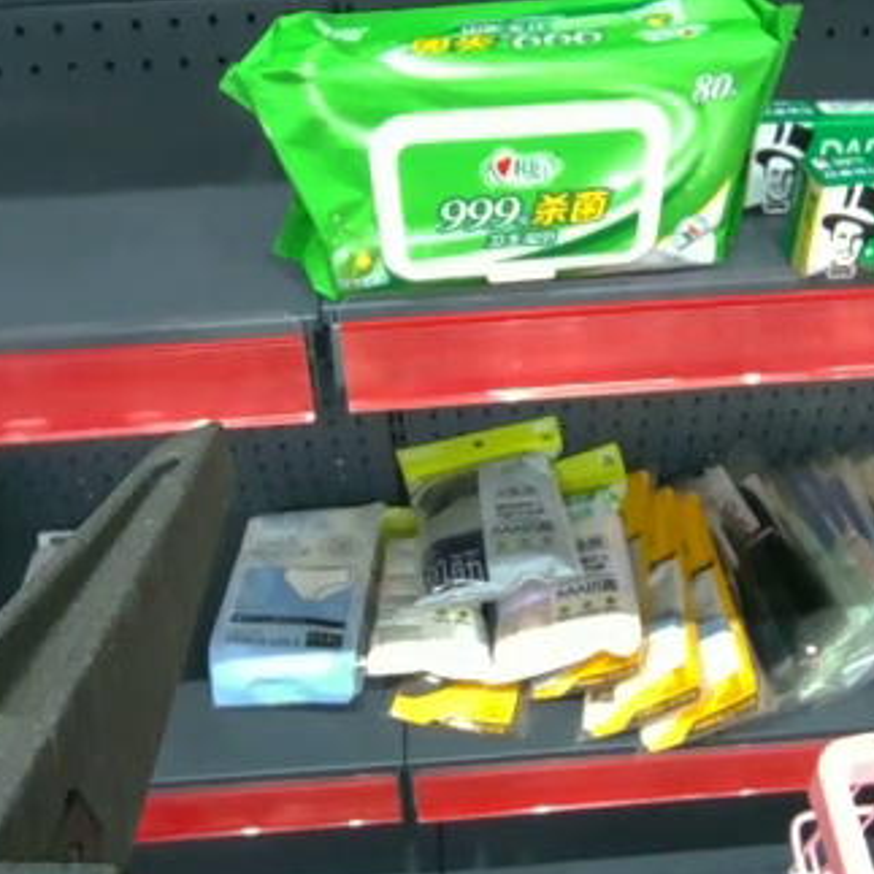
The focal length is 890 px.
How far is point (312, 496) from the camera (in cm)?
81.6
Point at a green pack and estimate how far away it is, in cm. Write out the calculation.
Pixel: (510, 136)
Edge pixels: (279, 157), (754, 128)
Span in pixels = sqrt((754 - 279)^2 + (157 - 128)^2) = 476 px
Real span ≈ 18.2 cm
Depth = focal length * real span / span in pixels = 890 * 18.2 / 476 = 34.0 cm
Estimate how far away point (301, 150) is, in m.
0.333
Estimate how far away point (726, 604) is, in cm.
69.1
